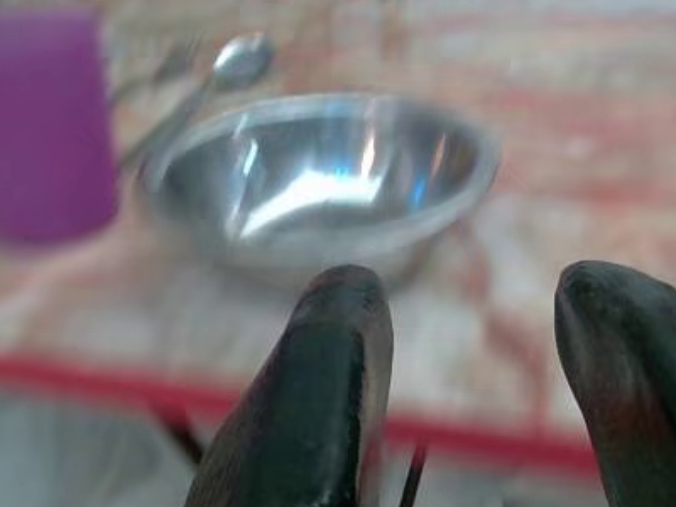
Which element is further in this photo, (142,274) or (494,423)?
(142,274)

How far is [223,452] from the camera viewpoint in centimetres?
6.4

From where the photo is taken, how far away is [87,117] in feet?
0.89

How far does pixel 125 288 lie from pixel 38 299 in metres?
0.03

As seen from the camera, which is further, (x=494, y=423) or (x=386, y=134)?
(x=386, y=134)

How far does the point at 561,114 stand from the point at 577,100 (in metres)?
0.03

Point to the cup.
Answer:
(9, 122)

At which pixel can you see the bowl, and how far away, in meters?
(313, 179), 0.284 meters

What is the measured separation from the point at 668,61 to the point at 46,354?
43.6 centimetres

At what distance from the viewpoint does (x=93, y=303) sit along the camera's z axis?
9.96 inches

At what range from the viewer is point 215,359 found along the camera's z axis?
8.65 inches

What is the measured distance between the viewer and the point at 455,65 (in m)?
0.48

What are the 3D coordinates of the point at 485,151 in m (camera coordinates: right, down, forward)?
(0.053, -0.036, 0.239)

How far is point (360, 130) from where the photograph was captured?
283 mm

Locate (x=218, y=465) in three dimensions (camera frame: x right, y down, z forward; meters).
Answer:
(-0.011, 0.019, 0.063)

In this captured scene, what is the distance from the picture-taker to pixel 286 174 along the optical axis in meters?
0.28

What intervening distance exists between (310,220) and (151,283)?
65mm

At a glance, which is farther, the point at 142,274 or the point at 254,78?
the point at 254,78

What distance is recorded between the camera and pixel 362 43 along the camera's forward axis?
1.783 feet
